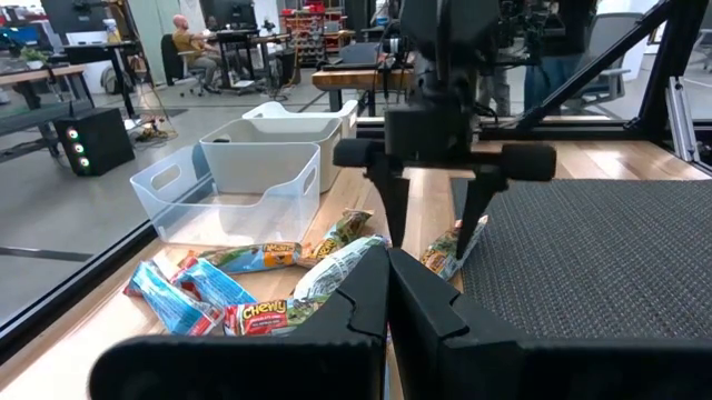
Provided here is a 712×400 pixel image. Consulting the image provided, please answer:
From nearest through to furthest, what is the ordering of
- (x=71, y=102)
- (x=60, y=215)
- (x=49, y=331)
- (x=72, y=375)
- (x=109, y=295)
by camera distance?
(x=72, y=375) < (x=49, y=331) < (x=109, y=295) < (x=60, y=215) < (x=71, y=102)

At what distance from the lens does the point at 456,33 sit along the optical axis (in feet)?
0.785

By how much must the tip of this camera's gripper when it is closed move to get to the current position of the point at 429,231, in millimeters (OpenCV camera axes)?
(73, 14, 314)

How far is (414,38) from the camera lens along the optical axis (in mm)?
247

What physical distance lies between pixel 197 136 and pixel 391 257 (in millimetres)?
3880

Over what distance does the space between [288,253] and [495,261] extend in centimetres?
21.1

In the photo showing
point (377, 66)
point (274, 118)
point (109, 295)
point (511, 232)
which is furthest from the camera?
point (377, 66)

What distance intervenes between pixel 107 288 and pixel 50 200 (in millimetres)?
2910

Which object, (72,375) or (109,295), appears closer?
(72,375)

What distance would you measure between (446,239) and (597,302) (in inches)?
5.52

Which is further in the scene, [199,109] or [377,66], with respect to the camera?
[199,109]

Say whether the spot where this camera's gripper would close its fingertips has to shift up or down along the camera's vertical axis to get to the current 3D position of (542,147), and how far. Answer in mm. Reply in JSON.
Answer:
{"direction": "up", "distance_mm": 61}

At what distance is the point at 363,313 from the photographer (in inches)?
2.58

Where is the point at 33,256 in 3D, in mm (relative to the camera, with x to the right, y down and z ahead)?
(-1733, 281, 1900)

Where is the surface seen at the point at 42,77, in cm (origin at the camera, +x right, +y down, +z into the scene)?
(-205.7, -82.3, 231.9)

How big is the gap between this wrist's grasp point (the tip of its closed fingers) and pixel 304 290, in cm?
22.8

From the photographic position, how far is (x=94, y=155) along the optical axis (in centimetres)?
276.0

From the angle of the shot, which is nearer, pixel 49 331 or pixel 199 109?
pixel 49 331

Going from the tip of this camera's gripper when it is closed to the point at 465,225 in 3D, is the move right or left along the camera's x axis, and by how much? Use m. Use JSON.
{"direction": "right", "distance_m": 0.082}

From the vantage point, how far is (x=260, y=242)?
425 millimetres

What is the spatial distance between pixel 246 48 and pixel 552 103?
189.16 inches

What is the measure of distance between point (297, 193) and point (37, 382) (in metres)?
0.260

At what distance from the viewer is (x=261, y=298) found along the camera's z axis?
33.8cm

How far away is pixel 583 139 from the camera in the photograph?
66.4cm

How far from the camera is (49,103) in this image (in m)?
2.578

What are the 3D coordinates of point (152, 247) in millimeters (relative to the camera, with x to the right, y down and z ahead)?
(-249, 53, 433)

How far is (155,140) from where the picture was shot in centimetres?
355.5
